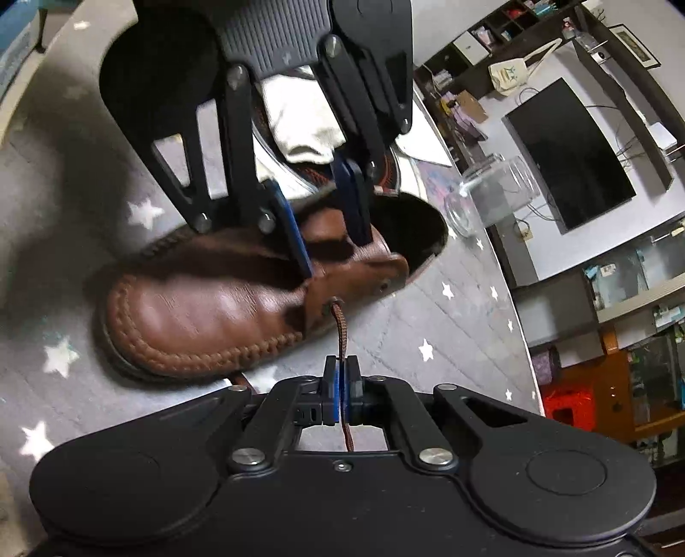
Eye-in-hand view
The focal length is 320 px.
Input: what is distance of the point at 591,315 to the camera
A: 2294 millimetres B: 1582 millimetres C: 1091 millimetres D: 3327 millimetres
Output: B
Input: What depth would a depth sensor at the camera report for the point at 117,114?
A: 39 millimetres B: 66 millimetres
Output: B
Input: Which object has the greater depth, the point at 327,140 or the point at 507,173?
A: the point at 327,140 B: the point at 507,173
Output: B
